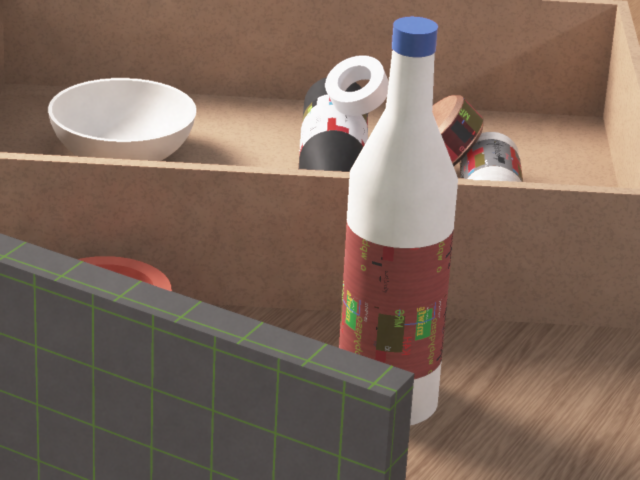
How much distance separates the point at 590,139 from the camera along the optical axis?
191.7 centimetres

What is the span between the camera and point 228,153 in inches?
73.00

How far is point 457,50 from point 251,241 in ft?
1.399

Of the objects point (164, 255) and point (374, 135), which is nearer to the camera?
point (374, 135)

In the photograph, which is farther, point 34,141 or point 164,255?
point 34,141

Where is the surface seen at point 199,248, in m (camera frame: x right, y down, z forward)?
(-0.095, 0.007, 1.599)

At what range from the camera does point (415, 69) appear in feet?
4.495

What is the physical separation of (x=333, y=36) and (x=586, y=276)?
44.4cm

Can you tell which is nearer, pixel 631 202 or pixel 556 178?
pixel 631 202

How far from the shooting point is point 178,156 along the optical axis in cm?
184.4

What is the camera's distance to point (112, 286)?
84.0cm

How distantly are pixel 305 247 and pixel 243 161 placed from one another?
0.867 ft

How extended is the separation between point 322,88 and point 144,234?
0.323 metres

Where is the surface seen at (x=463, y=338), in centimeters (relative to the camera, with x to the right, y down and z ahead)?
(11.3, 7.7, 159.6)

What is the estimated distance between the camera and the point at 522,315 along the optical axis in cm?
161.9

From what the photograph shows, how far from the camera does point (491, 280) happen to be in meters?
1.605

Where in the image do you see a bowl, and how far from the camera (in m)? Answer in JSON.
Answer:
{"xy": [122, 119], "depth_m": 1.876}

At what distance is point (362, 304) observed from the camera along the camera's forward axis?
4.730 feet
